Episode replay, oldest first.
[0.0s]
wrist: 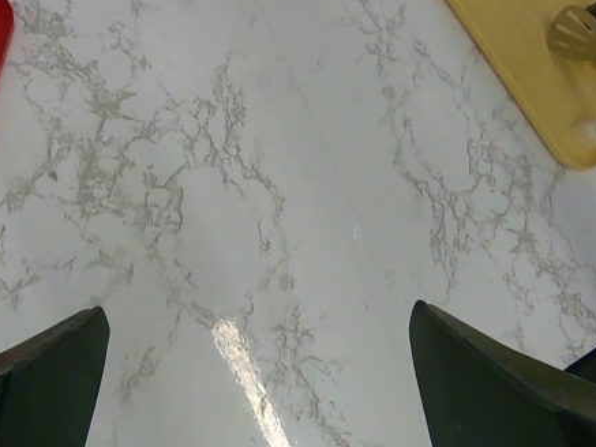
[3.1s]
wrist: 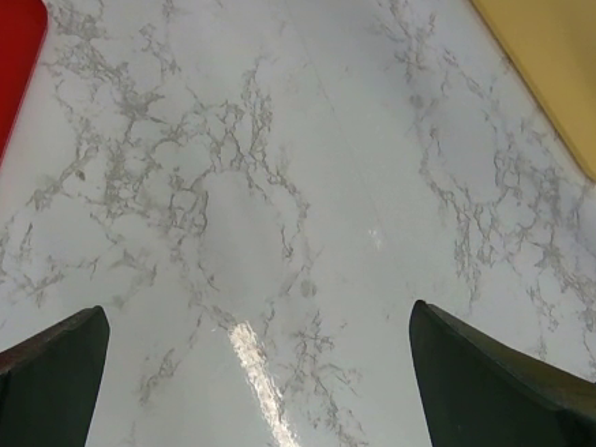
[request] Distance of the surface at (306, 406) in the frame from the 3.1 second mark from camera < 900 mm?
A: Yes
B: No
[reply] A: Yes
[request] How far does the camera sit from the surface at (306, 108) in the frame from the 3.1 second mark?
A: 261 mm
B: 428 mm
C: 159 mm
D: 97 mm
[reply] B: 428 mm
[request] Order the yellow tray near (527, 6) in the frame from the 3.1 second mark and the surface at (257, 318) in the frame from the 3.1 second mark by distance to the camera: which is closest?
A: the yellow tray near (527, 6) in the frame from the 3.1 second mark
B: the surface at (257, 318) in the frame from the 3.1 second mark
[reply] B: the surface at (257, 318) in the frame from the 3.1 second mark
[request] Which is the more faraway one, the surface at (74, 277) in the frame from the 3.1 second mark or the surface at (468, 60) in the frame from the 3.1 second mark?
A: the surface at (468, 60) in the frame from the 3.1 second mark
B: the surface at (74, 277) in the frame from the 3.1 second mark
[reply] A: the surface at (468, 60) in the frame from the 3.1 second mark
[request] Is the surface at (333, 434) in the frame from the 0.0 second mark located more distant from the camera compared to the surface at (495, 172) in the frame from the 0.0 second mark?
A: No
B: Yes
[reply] A: No
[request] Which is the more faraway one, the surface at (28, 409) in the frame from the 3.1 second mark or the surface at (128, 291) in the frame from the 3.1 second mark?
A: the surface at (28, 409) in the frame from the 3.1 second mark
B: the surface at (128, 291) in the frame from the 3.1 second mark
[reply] B: the surface at (128, 291) in the frame from the 3.1 second mark
